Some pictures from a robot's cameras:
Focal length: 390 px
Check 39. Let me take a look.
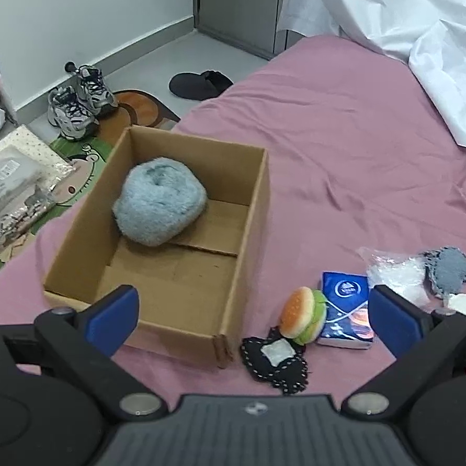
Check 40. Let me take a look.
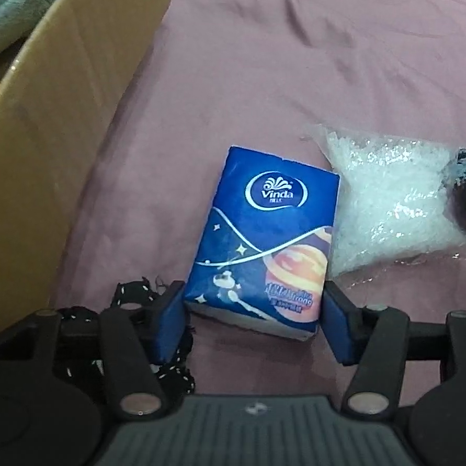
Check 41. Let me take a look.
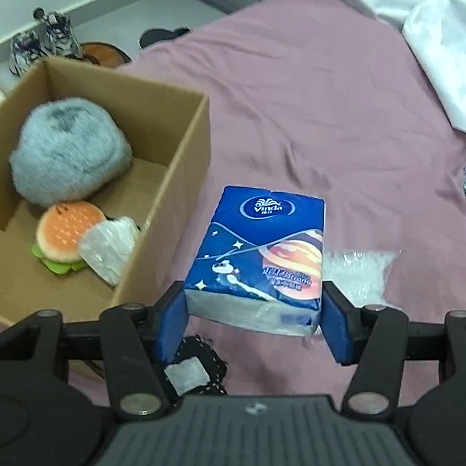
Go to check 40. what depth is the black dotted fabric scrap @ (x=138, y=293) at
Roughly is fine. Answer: It's roughly 151 mm from the lens.
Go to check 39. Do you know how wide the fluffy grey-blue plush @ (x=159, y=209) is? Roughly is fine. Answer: Probably around 96 mm.
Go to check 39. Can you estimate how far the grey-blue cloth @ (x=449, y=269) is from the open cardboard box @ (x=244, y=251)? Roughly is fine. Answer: Roughly 227 mm in a straight line.
